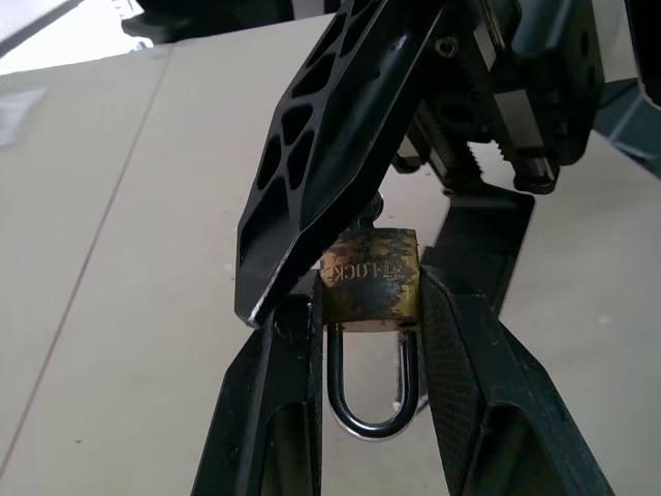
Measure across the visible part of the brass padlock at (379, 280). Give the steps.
True size ≈ 2.2 cm
Edges: (322, 280), (418, 280)
Apparent size = 418 − 322 = 96 px
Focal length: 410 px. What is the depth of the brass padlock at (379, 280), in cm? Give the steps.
Distance = focal length × true size / apparent size = 410 × 2.2 / 96 = 9.4 cm
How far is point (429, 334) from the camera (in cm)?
8.7
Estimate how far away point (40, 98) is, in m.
0.603
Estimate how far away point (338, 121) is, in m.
0.078
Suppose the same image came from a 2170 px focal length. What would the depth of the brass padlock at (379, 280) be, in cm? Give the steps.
Distance = focal length × true size / apparent size = 2170 × 2.2 / 96 = 49.7 cm
